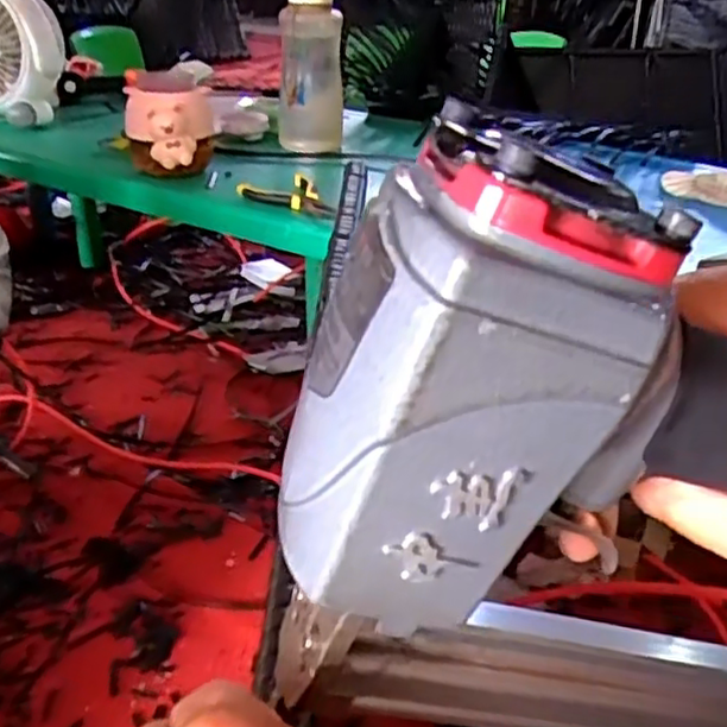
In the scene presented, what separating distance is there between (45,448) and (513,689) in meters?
1.367

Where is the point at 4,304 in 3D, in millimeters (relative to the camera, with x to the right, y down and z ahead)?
(-529, -87, 1144)

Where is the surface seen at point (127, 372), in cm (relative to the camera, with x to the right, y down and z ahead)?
(-52.2, 1.9, 172.9)

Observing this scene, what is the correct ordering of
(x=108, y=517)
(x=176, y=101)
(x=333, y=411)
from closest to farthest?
1. (x=333, y=411)
2. (x=176, y=101)
3. (x=108, y=517)

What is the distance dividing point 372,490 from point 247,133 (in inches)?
51.08

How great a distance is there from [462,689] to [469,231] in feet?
0.441

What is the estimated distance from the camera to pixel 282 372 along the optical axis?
1.637 meters

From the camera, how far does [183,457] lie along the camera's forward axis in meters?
1.370

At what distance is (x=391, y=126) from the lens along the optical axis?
5.053 feet

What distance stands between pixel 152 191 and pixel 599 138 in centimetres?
70.8

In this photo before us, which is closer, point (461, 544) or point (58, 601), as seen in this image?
point (461, 544)

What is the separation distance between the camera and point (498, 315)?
13.7 cm

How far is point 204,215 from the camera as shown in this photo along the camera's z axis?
1070mm

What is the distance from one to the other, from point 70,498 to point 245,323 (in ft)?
2.443

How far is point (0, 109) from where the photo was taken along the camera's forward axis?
1442mm

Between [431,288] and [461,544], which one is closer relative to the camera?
[431,288]

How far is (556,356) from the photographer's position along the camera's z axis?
0.143 metres

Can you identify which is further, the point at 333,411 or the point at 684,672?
the point at 684,672

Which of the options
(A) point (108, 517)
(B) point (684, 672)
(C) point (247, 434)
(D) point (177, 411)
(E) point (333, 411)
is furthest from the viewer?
(D) point (177, 411)

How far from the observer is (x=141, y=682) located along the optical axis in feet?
3.213

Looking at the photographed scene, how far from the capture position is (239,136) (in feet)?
4.398

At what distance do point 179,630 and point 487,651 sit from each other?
3.024 feet

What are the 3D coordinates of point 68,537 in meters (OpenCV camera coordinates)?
(-0.452, 0.266, 1.209)
